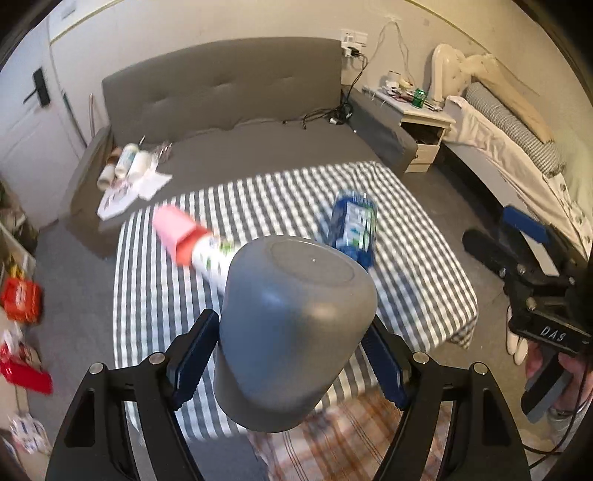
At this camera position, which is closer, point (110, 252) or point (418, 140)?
point (110, 252)

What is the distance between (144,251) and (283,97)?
37.04 inches

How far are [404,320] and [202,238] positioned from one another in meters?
0.29

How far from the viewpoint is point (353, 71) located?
3.019ft

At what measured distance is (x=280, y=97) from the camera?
87.9 cm

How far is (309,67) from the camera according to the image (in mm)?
797

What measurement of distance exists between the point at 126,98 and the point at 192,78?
31.9 centimetres

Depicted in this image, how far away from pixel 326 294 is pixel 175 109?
108.6 centimetres

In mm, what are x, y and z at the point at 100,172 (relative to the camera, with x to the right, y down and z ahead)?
(-792, -341, 676)

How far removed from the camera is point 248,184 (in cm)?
40.7

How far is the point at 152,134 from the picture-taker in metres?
0.81

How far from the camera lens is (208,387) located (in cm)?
22.4

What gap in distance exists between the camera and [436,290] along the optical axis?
0.30 meters

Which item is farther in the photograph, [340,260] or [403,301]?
[403,301]

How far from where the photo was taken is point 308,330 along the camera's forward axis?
0.236 ft

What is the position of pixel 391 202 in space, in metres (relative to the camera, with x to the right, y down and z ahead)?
(0.199, -0.097, 0.400)

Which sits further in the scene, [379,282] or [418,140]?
[418,140]

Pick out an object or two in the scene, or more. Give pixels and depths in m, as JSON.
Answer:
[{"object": "checked table", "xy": [407, 236], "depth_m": 0.355}, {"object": "grey cup", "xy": [292, 326], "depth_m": 0.072}]
